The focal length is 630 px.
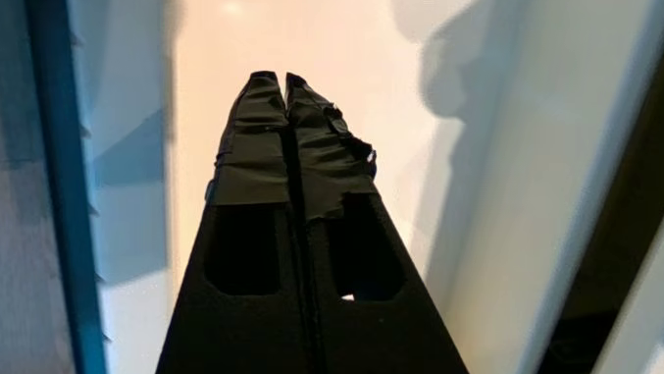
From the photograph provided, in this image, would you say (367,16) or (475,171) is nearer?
(367,16)

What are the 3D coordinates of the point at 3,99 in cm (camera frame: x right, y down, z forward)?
(-29.0, -7.6, 51.5)

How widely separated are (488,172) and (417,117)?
0.180ft

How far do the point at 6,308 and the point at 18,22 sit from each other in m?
0.322

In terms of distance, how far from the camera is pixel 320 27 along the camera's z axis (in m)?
0.266

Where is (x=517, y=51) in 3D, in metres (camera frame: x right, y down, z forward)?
(0.085, -0.064, 0.310)

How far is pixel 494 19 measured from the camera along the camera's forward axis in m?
0.300

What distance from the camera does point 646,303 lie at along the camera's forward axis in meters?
0.260

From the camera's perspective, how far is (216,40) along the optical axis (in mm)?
249

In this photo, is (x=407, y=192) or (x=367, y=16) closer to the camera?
(x=367, y=16)

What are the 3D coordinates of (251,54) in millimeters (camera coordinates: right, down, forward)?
(-34, -55, 260)

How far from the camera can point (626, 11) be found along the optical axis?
0.256m

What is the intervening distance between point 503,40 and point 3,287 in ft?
1.816

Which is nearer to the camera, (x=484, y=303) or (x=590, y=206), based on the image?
(x=590, y=206)

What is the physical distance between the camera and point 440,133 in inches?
12.92

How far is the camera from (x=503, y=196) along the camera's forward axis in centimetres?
34.0

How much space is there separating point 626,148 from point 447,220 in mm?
115

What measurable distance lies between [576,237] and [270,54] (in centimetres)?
15.7

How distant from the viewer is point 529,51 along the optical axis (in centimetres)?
30.4

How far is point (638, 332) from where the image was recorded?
26.7cm
